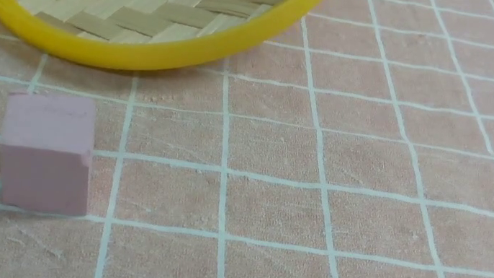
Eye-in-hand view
The true width of the small pink cube is 3 cm.
The small pink cube is at a depth of 25 cm.
